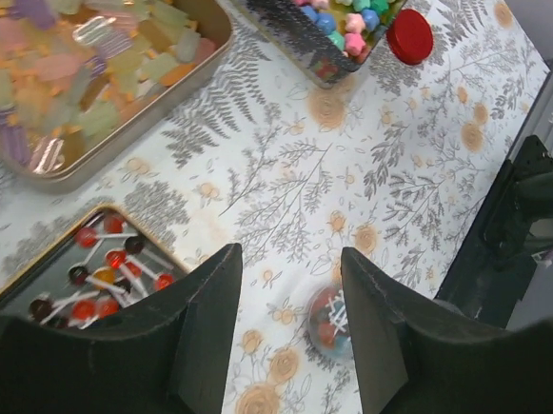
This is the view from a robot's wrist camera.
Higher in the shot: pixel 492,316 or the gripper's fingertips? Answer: The gripper's fingertips
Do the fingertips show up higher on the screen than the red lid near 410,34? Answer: No
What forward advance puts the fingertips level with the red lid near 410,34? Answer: 35.2 cm
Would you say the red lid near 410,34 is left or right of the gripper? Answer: Right
